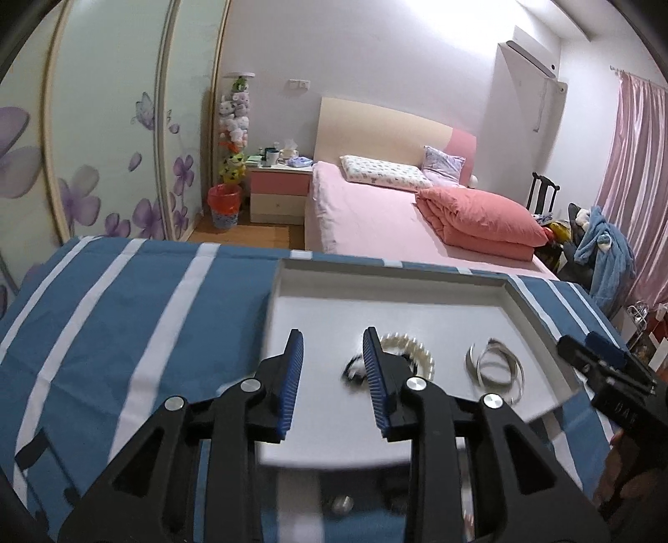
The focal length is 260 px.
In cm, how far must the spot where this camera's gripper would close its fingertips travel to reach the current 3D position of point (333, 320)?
12.5

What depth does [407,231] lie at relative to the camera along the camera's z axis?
1193 millimetres

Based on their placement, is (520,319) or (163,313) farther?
(520,319)

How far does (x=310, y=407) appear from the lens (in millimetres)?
175

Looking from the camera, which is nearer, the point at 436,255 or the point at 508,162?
the point at 436,255

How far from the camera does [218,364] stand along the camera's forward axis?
0.625 feet

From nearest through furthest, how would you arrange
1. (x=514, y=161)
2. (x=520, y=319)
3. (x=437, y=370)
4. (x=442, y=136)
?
(x=437, y=370) → (x=520, y=319) → (x=442, y=136) → (x=514, y=161)

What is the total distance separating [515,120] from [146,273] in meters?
3.095

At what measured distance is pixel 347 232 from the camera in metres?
1.085

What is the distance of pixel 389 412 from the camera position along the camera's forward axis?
0.070 meters

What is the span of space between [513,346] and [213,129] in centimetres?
219.0

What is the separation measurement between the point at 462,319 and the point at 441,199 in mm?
1110

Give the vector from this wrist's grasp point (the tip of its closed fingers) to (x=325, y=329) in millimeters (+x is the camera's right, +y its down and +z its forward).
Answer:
(-8, 21, 113)

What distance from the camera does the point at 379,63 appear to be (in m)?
1.560

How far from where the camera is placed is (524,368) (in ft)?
0.734

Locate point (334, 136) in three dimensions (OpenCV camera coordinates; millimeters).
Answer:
(12, -1064, 1841)

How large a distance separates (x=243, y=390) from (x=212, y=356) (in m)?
0.148

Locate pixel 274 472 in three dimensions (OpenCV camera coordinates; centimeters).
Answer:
(-3.9, 13.3, 12.9)

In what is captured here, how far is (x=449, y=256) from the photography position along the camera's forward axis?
107.3cm

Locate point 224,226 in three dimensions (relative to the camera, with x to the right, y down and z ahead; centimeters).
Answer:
(-80.2, -33.1, 176.9)

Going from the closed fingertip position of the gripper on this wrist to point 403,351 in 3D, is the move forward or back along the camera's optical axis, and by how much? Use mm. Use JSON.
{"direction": "forward", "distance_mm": 98}

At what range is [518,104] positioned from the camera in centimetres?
172.8

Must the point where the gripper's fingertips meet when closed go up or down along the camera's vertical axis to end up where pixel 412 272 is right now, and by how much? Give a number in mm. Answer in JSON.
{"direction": "up", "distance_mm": 33}

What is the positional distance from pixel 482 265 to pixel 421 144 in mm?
1355

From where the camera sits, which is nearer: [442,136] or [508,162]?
[442,136]

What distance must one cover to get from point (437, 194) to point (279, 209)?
1140mm

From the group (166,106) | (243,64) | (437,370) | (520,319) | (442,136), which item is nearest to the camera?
(437,370)
